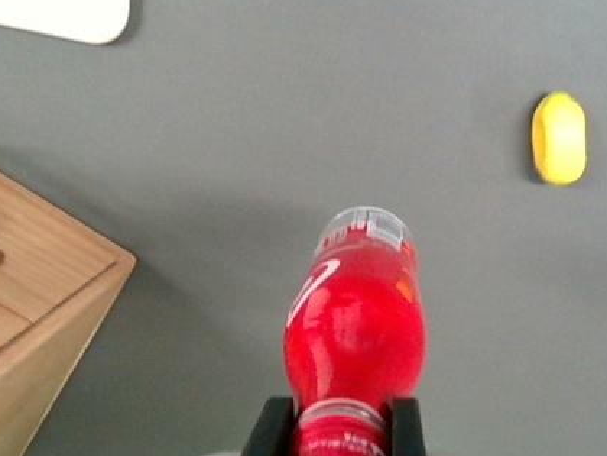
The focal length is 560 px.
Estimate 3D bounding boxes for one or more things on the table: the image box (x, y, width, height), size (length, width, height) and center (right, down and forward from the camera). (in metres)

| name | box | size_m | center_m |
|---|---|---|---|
| yellow oval object | [532, 91, 55, 94] | [0.081, 0.043, 0.049] | [0.236, -0.086, 0.502] |

